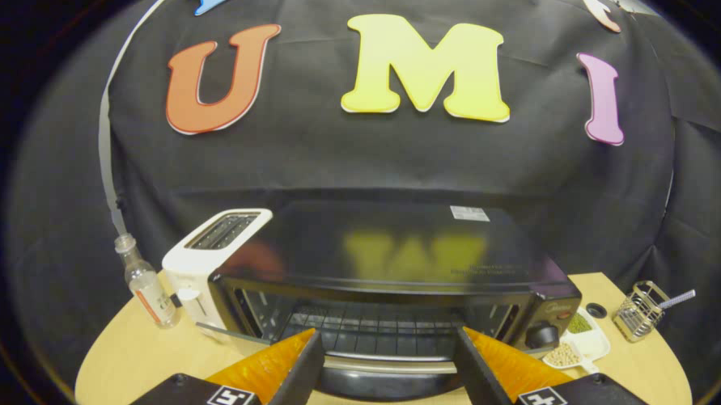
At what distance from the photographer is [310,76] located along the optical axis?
0.482 meters

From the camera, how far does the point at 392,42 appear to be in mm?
459

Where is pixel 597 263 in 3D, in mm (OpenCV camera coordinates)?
(695, 178, 506)

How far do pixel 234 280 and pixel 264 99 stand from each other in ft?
1.499

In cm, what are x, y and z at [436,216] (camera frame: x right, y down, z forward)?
(9.6, 1.9, 32.1)

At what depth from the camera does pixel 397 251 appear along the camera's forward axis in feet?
0.769

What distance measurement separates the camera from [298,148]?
517 mm

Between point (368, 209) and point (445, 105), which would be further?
point (445, 105)

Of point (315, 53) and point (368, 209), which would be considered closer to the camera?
point (368, 209)

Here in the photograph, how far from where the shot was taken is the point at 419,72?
1.552ft

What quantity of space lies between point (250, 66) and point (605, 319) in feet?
3.124

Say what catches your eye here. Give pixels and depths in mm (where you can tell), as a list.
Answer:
- tabletop (128, 352)
- toaster oven (394, 280): 190 mm

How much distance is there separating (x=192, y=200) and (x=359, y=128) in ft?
1.393

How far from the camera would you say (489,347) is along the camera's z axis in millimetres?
102

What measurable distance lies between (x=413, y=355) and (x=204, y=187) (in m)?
0.566

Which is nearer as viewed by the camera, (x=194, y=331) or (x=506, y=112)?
(x=194, y=331)

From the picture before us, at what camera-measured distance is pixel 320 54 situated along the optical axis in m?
0.469

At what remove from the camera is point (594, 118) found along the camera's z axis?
0.408m
